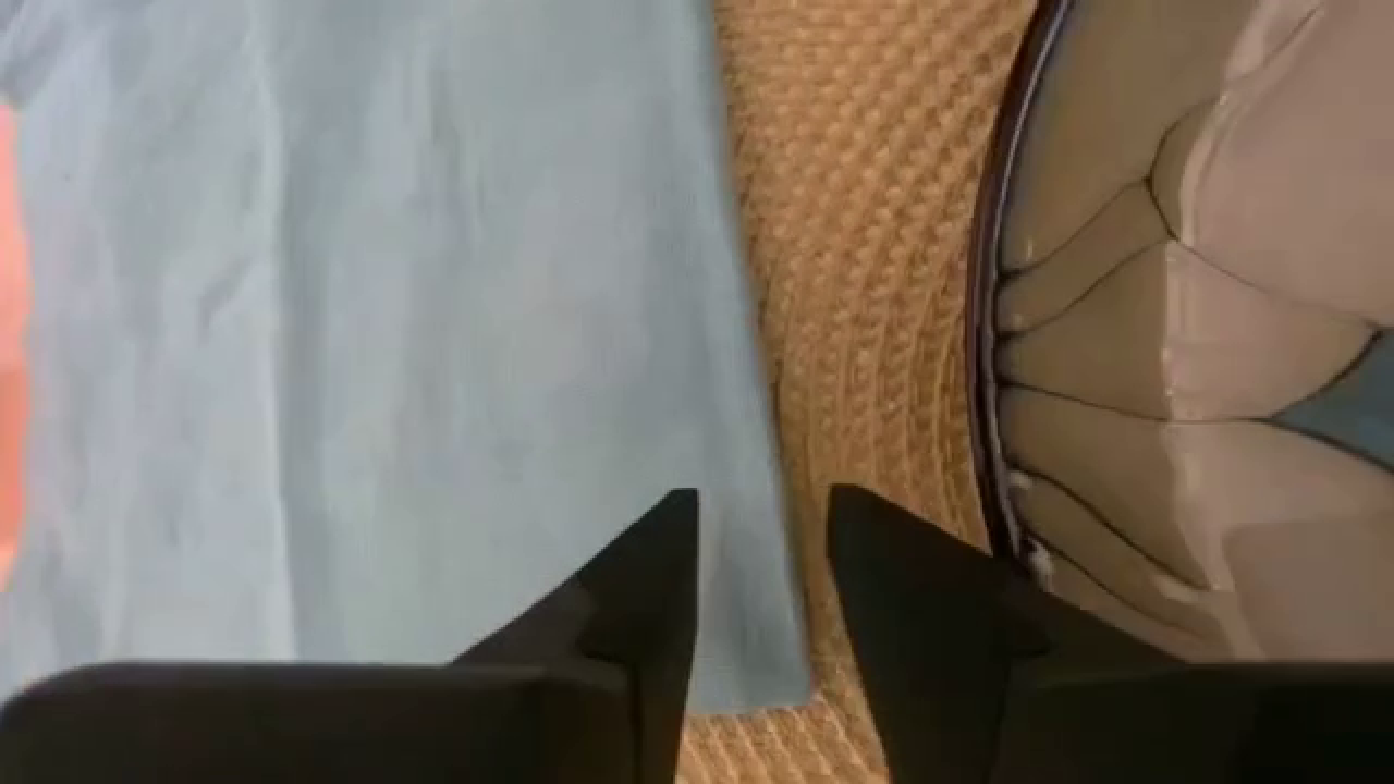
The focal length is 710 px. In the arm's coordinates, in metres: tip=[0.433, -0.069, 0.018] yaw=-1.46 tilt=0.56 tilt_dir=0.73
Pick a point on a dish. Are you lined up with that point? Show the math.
Dish: pixel (1179, 327)
Spot straight below the gripper: (794, 515)
Offset right in the image: about 0.056 m
Offset up in the image: about 0.026 m
Image right, in the arm's axes = (cos(yaw), sin(yaw)) = (cos(-1.46), sin(-1.46)) = (0.111, -0.994)
Image up, in the arm's axes = (-sin(yaw), cos(yaw)) = (0.994, 0.111)
Move = offset right * image right + offset up * image up = 0.056 * (0.111, -0.994) + 0.026 * (0.994, 0.111) = (0.032, -0.053) m
New position = tip + move = (0.433, -0.069) + (0.032, -0.053) = (0.465, -0.122) m
Distance to move = sqrt(0.032^2 + (-0.053)^2) = 0.062 m
Lined up (within 0.02 m)? 0.062 >= 0.02, so no
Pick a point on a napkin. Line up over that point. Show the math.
Napkin: pixel (373, 327)
Spot straight below the gripper: (794, 515)
Offset right in the image: about -0.101 m
Offset up in the image: about 0.041 m
Image right, in the arm's axes = (cos(yaw), sin(yaw)) = (cos(-1.46), sin(-1.46)) = (0.111, -0.994)
Image up, in the arm's axes = (-sin(yaw), cos(yaw)) = (0.994, 0.111)
Move = offset right * image right + offset up * image up = -0.101 * (0.111, -0.994) + 0.041 * (0.994, 0.111) = (0.030, 0.105) m
New position = tip + move = (0.433, -0.069) + (0.030, 0.105) = (0.463, 0.036) m
Distance to move = sqrt(0.030^2 + 0.105^2) = 0.109 m
Lined up before the move (within 0.02 m)? 0.109 >= 0.02, so no
